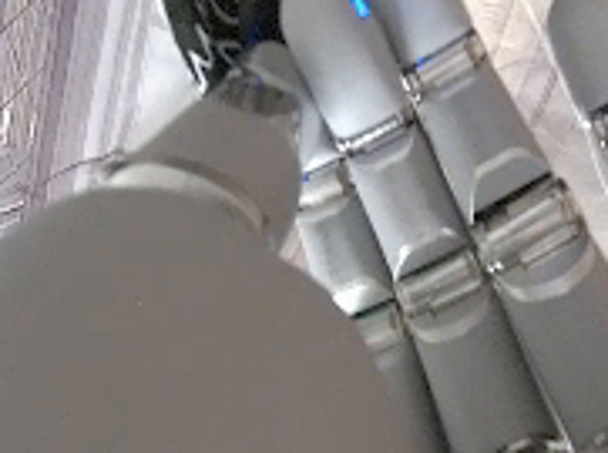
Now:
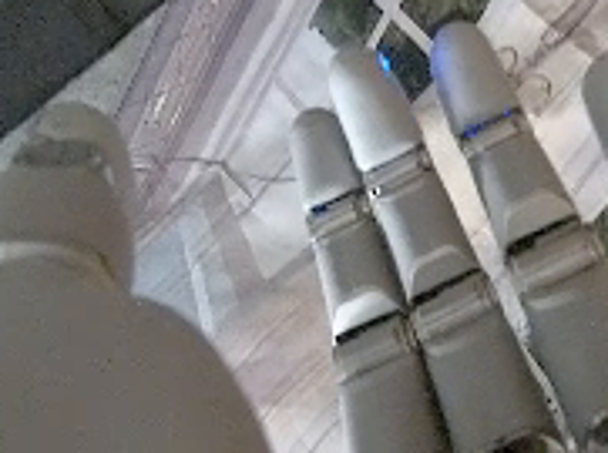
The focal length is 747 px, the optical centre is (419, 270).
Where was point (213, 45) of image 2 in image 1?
[52, 18]
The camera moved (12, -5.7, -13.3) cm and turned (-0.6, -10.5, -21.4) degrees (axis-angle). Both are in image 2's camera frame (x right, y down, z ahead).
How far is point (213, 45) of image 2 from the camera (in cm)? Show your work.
Match in image 1: (52, 18)
Lens distortion: small, but non-square pixels can throw off triangulation
Depth ≈ 78.8 cm
